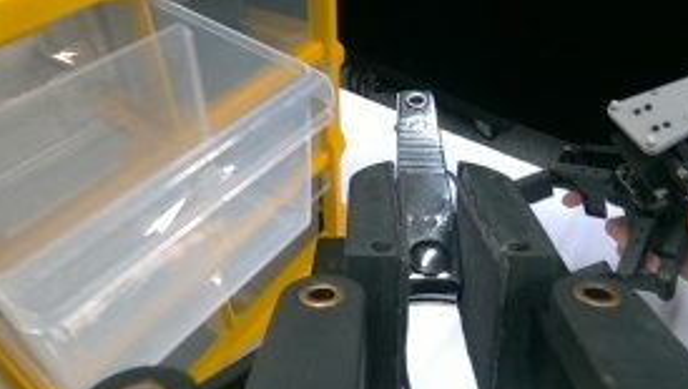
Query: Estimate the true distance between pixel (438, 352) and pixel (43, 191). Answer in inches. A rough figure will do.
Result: Approx. 13 in
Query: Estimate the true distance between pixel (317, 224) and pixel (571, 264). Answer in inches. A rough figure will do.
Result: Approx. 9 in
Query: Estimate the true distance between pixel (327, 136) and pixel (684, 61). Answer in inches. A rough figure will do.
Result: Approx. 44 in
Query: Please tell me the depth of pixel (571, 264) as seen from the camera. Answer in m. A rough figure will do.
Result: Approx. 0.49 m
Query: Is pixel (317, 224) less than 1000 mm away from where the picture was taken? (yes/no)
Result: Yes
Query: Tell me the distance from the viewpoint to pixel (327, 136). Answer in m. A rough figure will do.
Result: Approx. 0.42 m
